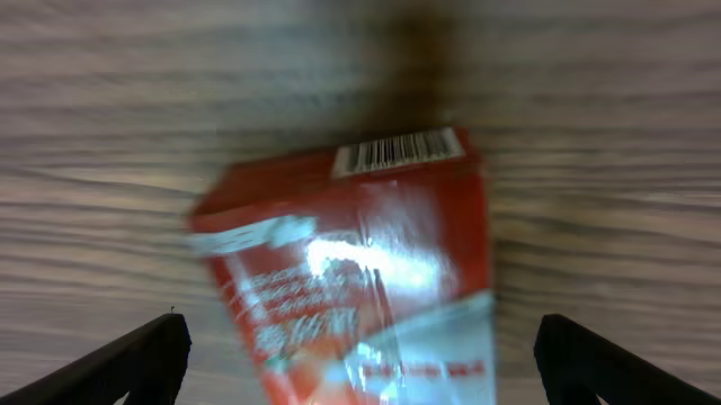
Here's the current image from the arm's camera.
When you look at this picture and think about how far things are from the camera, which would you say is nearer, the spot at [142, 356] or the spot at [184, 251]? The spot at [142, 356]
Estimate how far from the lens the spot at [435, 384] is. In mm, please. 104 mm
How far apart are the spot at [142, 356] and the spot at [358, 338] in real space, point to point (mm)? 51 mm
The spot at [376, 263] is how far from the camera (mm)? 87 mm
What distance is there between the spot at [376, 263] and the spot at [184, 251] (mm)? 77 mm
